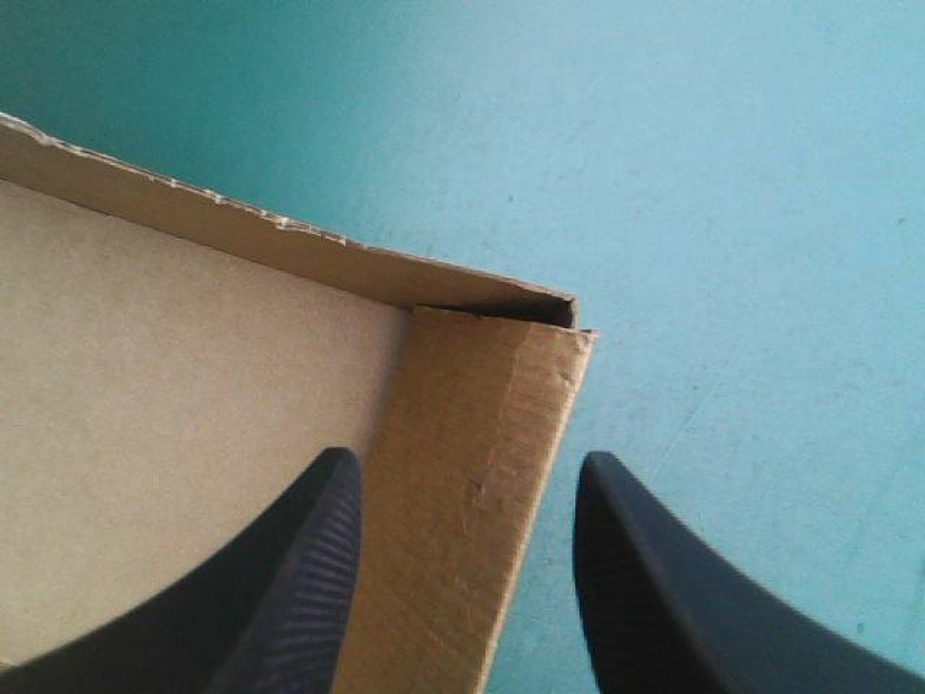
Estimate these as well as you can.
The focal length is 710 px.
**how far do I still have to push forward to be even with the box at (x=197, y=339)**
16.3 centimeters

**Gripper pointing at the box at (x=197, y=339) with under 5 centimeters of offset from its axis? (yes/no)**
No

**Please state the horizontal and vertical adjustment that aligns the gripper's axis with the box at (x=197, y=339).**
Left: 10.8 centimeters, then down: 3.8 centimeters

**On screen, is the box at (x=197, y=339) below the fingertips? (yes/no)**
No

